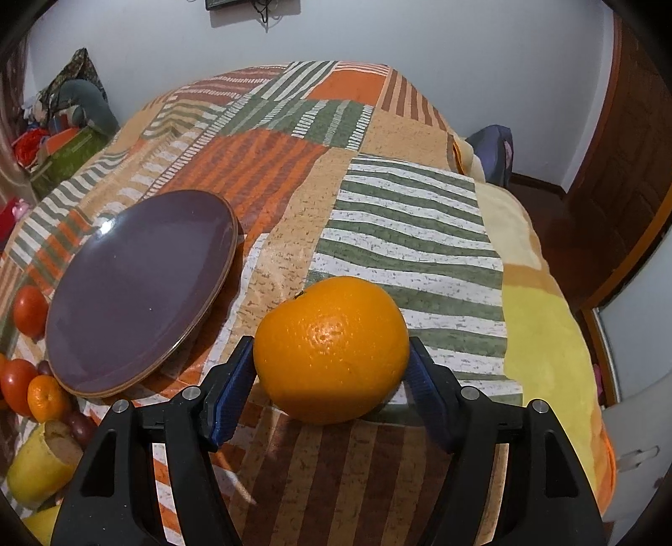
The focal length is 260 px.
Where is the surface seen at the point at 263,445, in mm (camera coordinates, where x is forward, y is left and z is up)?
(92, 28, -72)

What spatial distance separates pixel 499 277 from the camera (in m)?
0.147

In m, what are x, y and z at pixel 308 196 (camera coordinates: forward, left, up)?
(0.196, 0.016, 0.064)

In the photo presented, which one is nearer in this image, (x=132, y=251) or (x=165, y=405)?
(x=165, y=405)

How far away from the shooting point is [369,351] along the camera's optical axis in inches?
3.42

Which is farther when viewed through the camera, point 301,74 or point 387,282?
point 301,74

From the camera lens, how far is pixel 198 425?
62 mm

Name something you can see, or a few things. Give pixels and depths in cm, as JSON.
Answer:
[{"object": "plate", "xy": [139, 286], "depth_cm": 15.5}, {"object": "yellow blanket", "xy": [542, 336], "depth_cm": 13.6}, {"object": "patchwork cover", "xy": [412, 219], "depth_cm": 18.6}]

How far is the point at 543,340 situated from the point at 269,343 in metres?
0.181

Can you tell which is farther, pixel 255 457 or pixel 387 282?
pixel 387 282

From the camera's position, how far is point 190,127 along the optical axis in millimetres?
333

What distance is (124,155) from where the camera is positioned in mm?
316

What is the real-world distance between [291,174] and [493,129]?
125.2 cm

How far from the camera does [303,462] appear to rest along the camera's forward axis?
88mm

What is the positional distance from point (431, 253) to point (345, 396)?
11.7 centimetres

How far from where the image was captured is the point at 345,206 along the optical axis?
19.1cm

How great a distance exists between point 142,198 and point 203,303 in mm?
208

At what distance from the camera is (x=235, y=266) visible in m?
0.157
